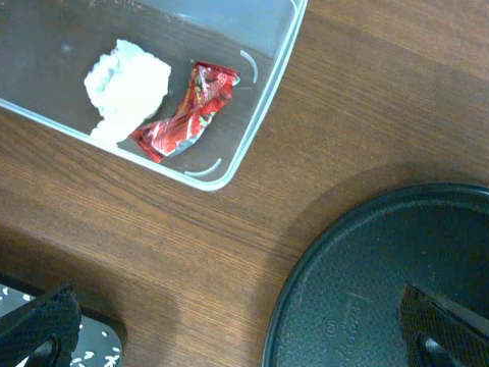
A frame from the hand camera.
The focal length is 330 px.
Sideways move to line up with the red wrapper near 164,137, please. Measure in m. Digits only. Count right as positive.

-0.07

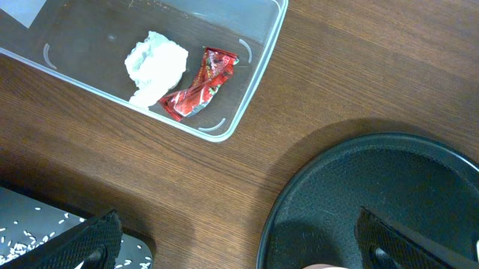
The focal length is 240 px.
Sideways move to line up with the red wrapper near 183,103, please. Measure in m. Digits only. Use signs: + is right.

-0.07

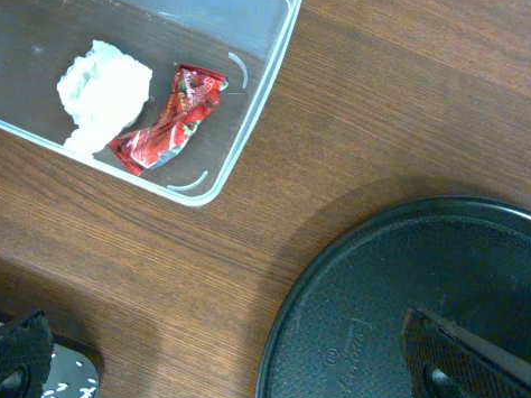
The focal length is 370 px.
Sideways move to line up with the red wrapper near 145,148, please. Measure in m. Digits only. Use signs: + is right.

-0.07

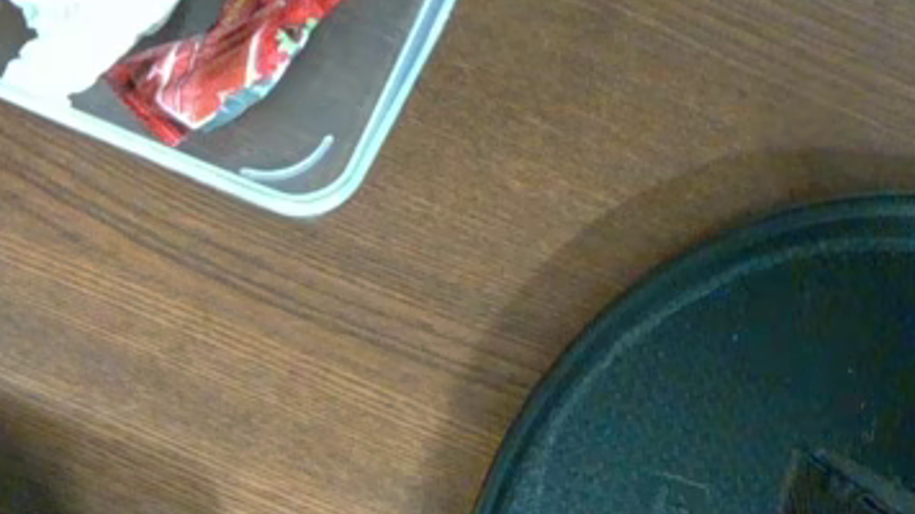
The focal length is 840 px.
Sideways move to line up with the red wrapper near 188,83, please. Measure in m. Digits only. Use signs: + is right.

-0.07

